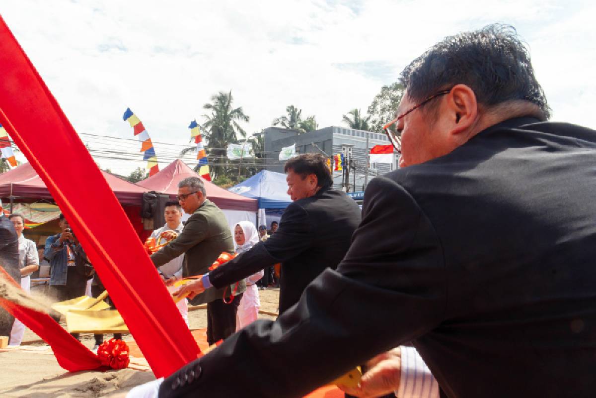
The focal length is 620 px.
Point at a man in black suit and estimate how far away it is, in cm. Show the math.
Position in the image: (297, 234)
Edges: (191, 296), (338, 191)
Size in the image = sqrt((338 - 191)^2 + (296 - 191)^2) = 181 px
Real size: about 75.4 cm
Depth = focal length * real size / size in the image = 620 * 75.4 / 181 = 258.3 cm
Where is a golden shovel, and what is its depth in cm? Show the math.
Position in the image: (95, 322)
Edges: (66, 320), (125, 324)
Size in the image = sqrt((125 - 66)^2 + (324 - 320)^2) = 59 px
Real size: about 29.2 cm
Depth = focal length * real size / size in the image = 620 * 29.2 / 59 = 306.8 cm
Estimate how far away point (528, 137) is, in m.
1.427
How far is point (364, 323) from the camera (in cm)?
133.0
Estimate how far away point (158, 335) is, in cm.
212.1
